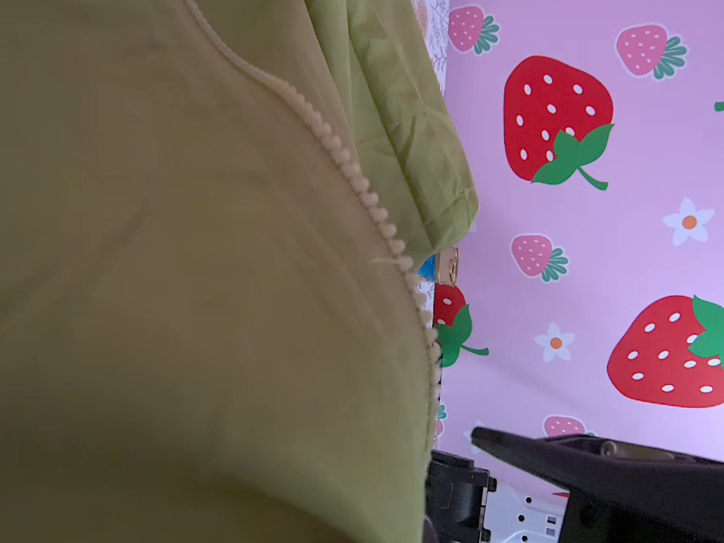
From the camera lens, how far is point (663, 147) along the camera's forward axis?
2.043 ft

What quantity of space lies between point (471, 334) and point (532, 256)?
0.17 meters

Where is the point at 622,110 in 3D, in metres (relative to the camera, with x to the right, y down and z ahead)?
(0.394, -0.225, 0.644)

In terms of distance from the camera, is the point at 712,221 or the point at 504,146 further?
the point at 504,146

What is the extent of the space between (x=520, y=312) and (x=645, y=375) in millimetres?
213

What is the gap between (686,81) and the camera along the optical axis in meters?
0.60

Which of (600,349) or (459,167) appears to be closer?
(459,167)

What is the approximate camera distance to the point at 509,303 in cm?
75.0

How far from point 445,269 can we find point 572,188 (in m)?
0.25

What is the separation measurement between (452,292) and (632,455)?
65.6cm

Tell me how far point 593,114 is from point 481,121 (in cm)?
17.3

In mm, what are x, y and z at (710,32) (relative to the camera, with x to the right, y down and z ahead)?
(485, -310, 586)

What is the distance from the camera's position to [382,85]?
1.248 feet

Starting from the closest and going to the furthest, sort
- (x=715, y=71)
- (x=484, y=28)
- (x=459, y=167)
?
(x=459, y=167) → (x=715, y=71) → (x=484, y=28)

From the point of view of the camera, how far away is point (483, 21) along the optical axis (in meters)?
0.73

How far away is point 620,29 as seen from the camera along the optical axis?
2.090 feet

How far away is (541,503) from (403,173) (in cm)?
34.1

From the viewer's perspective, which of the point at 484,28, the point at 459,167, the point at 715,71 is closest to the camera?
the point at 459,167

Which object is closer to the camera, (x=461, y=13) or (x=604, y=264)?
(x=604, y=264)

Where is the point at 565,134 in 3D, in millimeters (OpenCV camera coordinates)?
(323, -201, 684)

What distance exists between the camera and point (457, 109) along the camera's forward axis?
0.76 meters

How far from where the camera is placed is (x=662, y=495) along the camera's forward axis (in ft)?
0.36

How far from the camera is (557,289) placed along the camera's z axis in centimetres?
71.2
